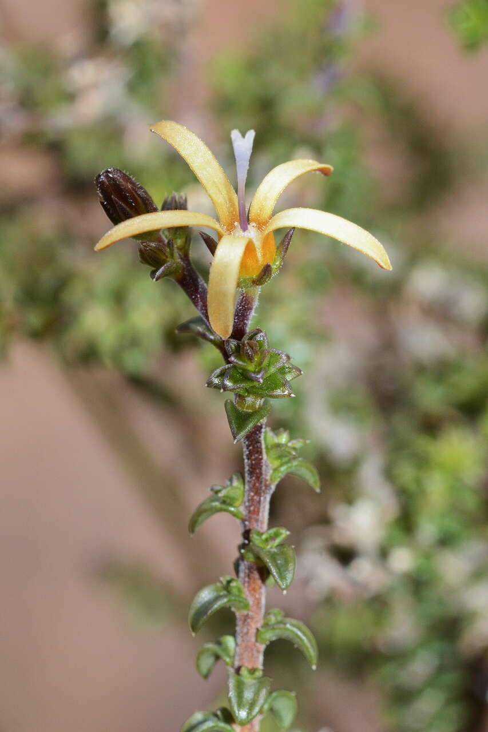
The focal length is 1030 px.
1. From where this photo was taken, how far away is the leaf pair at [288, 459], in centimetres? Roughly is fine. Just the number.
4
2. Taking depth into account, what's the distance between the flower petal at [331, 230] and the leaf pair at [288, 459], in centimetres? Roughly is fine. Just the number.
1
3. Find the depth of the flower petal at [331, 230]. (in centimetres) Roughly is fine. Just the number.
4
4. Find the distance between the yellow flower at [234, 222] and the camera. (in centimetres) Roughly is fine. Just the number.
4
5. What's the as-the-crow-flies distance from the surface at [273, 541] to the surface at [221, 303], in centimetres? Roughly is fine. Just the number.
1
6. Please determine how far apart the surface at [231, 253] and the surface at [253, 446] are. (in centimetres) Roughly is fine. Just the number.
1
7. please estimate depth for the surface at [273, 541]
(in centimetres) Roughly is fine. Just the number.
4
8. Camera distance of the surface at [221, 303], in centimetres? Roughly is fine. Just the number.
4
